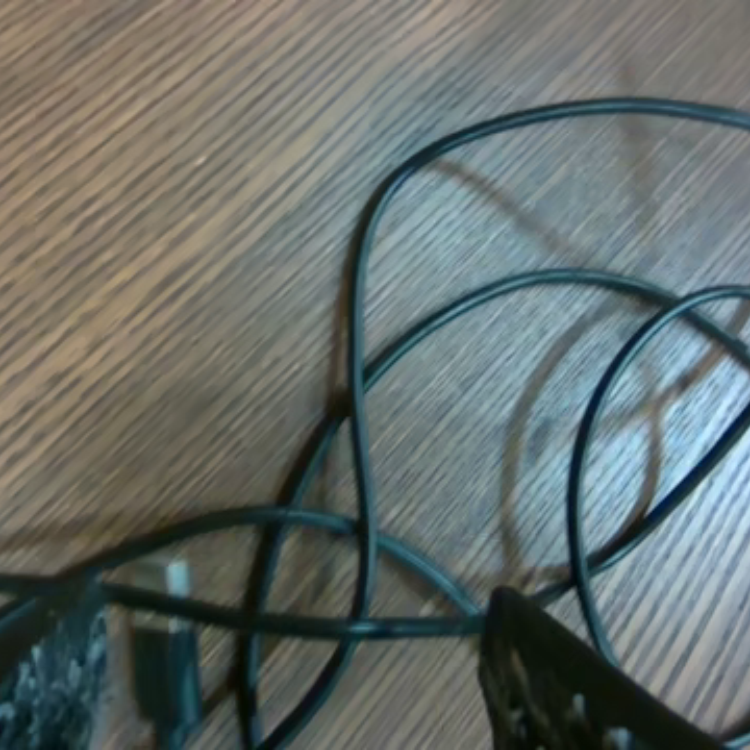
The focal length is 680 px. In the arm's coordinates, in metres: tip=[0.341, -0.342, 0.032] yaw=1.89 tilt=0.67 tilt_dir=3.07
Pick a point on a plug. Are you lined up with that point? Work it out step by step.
Plug: at (165, 644)
Going straight down, the gripper lands at: (235, 574)
Gap right in the picture ≈ -0.014 m
Gap up in the picture ≈ -0.012 m
Picture right, in the arm's axes = (cos(yaw), sin(yaw)) = (cos(1.89), sin(1.89)) = (-0.314, 0.949)
Picture up, in the arm's axes = (-sin(yaw), cos(yaw)) = (-0.949, -0.314)
Move = gap right × picture right + gap up × picture up = -0.014 × (-0.314, 0.949) + (-0.012) × (-0.949, -0.314) = (0.016, -0.010) m
Target = tip + move = (0.341, -0.342) + (0.016, -0.010) = (0.357, -0.352) m
Distance to move = √(0.016² + (-0.010)²) = 0.019 m
Lined up (within 0.02 m)? 0.019 < 0.02, so yes
